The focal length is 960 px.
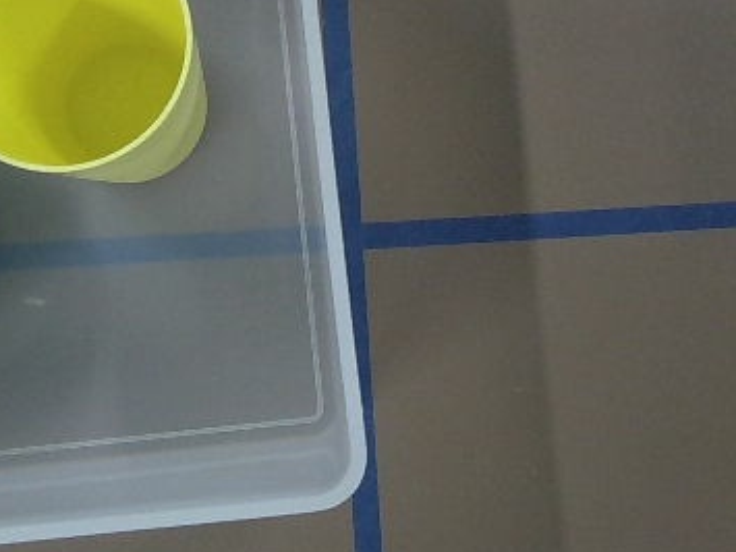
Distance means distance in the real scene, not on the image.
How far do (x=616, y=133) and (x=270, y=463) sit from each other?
0.589 feet

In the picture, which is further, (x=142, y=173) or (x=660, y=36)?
(x=660, y=36)

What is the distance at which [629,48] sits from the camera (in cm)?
37.1

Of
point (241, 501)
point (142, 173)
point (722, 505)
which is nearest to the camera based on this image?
point (241, 501)

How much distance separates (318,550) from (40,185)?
0.562ft

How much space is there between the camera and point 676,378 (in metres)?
0.362

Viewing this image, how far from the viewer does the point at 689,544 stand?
35.7 cm

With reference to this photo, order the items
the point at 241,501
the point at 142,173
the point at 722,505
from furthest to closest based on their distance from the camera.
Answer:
the point at 722,505 → the point at 142,173 → the point at 241,501

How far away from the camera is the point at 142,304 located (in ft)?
1.195

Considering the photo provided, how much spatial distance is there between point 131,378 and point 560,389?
0.527ft

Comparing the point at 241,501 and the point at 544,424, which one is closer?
the point at 241,501

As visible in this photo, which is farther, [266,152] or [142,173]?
[266,152]

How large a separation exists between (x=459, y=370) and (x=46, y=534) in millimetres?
162

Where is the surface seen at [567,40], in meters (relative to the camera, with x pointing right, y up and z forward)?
(0.077, 0.091, 0.371)

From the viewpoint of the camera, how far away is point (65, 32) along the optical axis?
13.70 inches

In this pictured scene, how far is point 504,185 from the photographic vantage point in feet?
1.205

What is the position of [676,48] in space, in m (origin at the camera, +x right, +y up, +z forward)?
(0.119, 0.088, 0.371)

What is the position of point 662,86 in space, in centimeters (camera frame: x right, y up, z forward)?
(11.4, 7.3, 37.0)

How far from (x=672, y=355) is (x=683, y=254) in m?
0.039

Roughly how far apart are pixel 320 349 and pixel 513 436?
0.261 feet

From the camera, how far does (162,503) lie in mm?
274

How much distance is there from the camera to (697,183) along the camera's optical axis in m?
0.367

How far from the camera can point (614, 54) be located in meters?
0.370
